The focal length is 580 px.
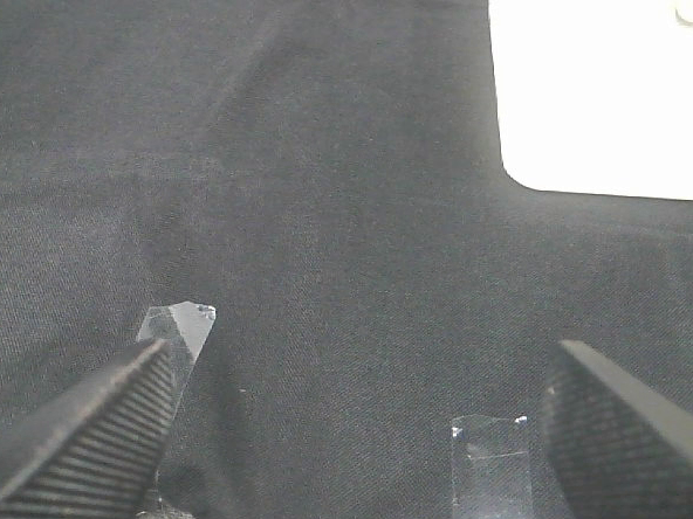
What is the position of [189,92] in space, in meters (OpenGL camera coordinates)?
(-0.154, 0.164, -0.573)

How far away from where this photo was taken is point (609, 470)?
0.312ft

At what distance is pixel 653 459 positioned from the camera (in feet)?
0.27

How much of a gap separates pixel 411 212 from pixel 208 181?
174mm

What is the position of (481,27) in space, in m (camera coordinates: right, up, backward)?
(0.149, 0.256, -0.635)

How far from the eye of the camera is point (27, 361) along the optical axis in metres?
0.40

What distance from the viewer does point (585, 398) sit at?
101 mm

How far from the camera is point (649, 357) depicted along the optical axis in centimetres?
39.6

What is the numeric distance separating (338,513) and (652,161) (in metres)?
0.39

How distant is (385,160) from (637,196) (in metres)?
0.21

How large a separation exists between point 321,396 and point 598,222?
0.858 ft

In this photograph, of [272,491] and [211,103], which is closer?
[272,491]

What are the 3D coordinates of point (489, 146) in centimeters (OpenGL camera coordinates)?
(12.9, 10.2, -52.0)

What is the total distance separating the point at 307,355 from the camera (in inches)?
15.80

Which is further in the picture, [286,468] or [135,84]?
[135,84]

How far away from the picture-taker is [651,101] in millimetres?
547

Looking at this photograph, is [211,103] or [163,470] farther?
[211,103]

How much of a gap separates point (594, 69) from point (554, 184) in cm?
17.0

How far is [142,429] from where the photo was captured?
102 mm

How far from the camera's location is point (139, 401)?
3.95 inches

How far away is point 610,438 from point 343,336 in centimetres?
32.0
